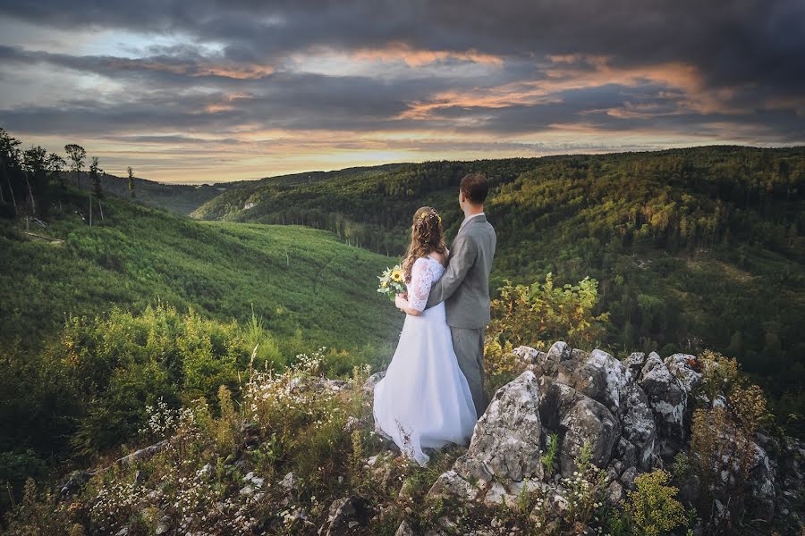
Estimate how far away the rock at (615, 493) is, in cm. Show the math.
Endpoints: (614, 480), (614, 504)
Real span ≈ 23.3 cm
Span in the image = 504 - 480 = 24 px
Focal length ≈ 400 px
Distance = focal length × real span / span in the image = 400 × 23.3 / 24 = 388.3 cm
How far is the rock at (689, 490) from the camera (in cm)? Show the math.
Endpoints: (693, 474), (693, 505)
Real span ≈ 30.8 cm
Span in the image = 505 - 474 = 31 px
Distance = focal length × real span / span in the image = 400 × 30.8 / 31 = 397.4 cm
